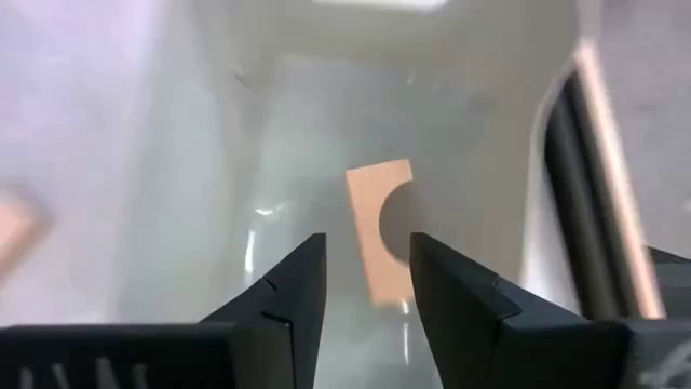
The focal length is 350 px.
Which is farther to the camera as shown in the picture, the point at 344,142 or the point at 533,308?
the point at 344,142

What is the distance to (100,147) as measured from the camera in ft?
0.63

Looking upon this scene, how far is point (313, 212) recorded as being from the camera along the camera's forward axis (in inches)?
7.43

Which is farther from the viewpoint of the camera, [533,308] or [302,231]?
[302,231]

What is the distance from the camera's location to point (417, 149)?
0.19m

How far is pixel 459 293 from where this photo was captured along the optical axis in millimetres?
74

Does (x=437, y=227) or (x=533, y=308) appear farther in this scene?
(x=437, y=227)

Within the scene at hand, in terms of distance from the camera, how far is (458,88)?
188mm

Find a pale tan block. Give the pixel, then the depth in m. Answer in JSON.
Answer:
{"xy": [369, 229], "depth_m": 0.187}

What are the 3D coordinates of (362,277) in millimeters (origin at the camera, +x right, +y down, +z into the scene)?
(10, 44, 188)

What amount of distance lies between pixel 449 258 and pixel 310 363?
0.04m

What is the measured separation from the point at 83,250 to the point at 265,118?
0.402ft

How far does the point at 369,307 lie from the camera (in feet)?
0.61

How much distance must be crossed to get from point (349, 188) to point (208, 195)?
0.08 meters

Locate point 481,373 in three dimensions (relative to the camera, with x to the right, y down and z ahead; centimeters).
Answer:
(2.6, 3.4, 6.7)

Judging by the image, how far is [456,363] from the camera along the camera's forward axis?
0.253ft

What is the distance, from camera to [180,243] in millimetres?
191
